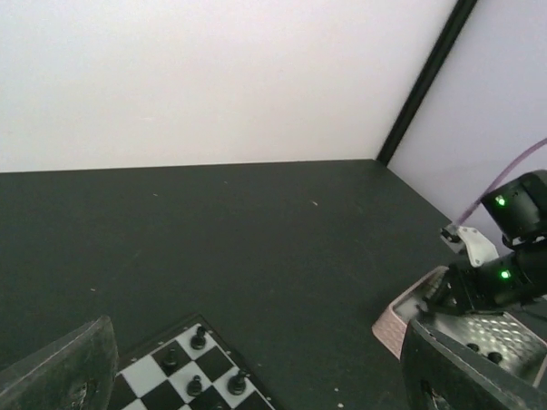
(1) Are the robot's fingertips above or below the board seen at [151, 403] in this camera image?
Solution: Above
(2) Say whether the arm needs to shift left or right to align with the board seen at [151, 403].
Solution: Left
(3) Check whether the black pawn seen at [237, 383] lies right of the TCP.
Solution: No
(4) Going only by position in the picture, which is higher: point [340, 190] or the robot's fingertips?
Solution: Point [340, 190]
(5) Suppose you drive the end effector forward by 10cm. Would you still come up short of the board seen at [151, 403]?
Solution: Yes
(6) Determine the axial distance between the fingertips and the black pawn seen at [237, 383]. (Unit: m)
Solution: 0.174m
